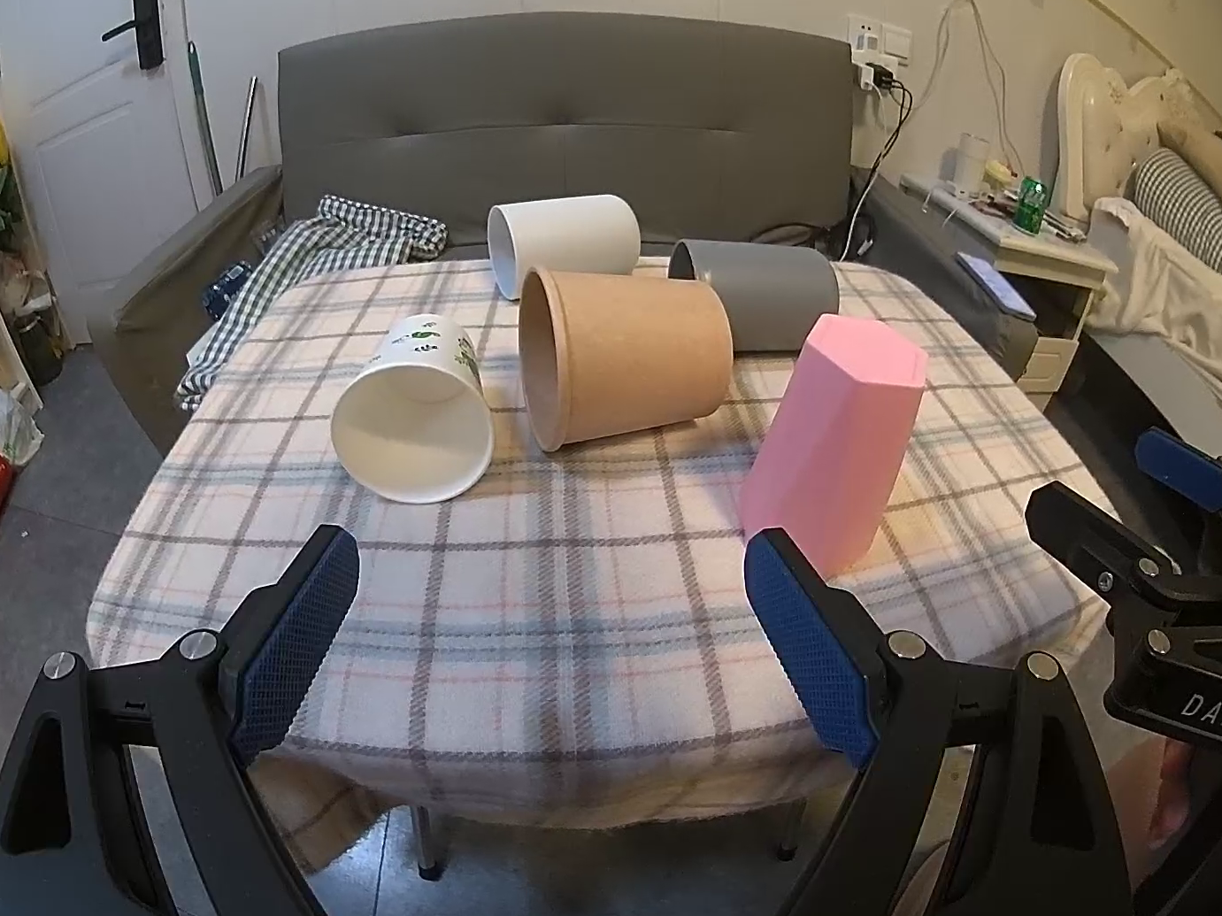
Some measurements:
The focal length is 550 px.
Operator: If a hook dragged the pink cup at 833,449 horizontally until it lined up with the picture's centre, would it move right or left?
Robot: Left.
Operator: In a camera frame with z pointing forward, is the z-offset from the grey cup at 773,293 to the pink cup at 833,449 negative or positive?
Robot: Negative.
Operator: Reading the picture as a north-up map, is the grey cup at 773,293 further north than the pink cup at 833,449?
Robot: Yes.
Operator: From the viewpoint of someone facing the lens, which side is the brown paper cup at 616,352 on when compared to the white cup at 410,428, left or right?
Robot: Left.
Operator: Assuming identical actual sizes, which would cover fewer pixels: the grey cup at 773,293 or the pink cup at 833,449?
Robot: The grey cup.
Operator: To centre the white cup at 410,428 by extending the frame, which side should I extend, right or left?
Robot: Left.
